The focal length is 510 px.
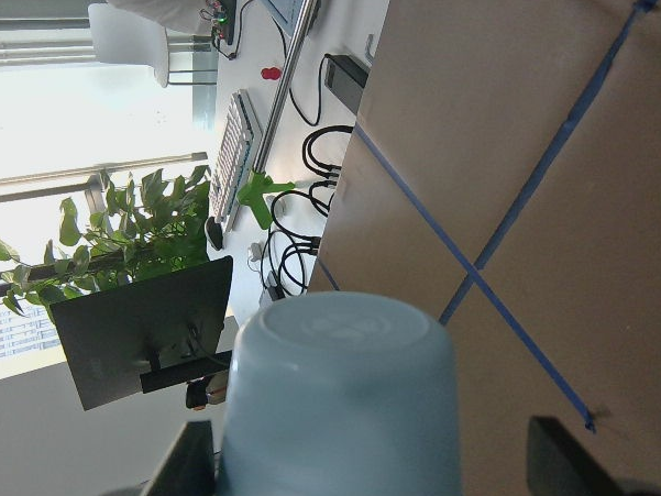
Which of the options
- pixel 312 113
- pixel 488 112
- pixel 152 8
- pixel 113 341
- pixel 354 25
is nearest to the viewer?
pixel 488 112

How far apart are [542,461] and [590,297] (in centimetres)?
28.0

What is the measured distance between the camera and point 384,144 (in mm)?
568

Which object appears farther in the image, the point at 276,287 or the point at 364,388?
the point at 276,287

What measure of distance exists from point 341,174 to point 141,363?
0.688 metres

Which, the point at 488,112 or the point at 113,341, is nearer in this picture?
the point at 488,112

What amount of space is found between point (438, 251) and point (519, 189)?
0.127 meters

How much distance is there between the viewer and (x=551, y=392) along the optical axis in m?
0.432

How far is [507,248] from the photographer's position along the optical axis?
442mm

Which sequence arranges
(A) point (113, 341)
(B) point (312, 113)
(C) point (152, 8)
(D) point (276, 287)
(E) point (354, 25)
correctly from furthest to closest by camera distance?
(C) point (152, 8), (D) point (276, 287), (A) point (113, 341), (B) point (312, 113), (E) point (354, 25)

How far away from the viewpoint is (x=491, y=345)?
0.486 m

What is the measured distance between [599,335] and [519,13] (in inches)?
9.76

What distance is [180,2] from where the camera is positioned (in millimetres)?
1345

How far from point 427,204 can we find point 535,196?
136mm

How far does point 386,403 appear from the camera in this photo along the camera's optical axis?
0.119 m

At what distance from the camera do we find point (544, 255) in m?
0.408

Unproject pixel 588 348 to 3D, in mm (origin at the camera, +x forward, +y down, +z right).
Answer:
(390, 76, 197)

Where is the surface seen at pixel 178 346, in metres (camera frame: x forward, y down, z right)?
(1.106, 0.214, -0.327)

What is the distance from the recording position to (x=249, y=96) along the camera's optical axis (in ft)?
3.568

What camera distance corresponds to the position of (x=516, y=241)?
1.414 ft

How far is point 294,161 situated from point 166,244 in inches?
83.59

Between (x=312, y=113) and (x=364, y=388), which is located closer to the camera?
(x=364, y=388)

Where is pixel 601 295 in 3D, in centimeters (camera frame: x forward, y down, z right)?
(37.2, 3.4, 19.7)
